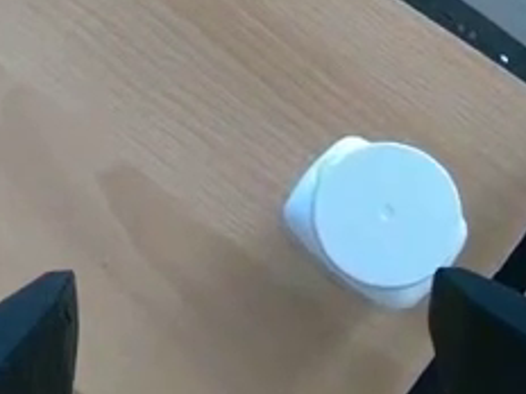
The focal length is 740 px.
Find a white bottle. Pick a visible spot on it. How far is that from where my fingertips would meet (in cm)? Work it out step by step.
Where the fingertips would meet: at (267, 297), depth ≈ 10.9 cm
White bottle: at (377, 218), depth ≈ 19.3 cm
Ahead = object depth - fingertip depth = 19.3 - 10.9 = 8.4 cm
Right of the fingertips ≈ 3.7 cm
Down from the fingertips ≈ -0.6 cm
Straight-line distance = sqrt(ahead^2 + right^2 + down^2) = sqrt(8.4^2 + 3.7^2 + (-0.6)^2) = 9.2 cm
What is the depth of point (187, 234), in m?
0.280
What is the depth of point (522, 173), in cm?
27.4
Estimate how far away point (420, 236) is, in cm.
19.2
